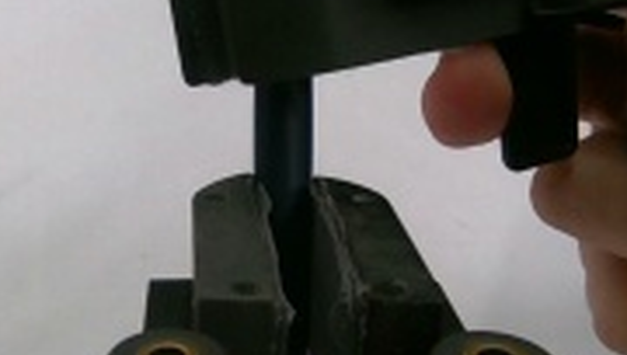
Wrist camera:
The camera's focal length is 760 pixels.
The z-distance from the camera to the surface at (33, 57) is 37.5 centimeters.
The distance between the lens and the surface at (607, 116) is 17.6 centimeters.
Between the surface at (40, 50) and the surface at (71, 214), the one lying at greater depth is the surface at (40, 50).
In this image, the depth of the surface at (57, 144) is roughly 31.7 centimeters.
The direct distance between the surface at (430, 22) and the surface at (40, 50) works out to 31.9 centimeters.
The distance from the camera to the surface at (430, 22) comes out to 11.0 centimeters.
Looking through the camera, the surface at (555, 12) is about 11.8 centimeters away.
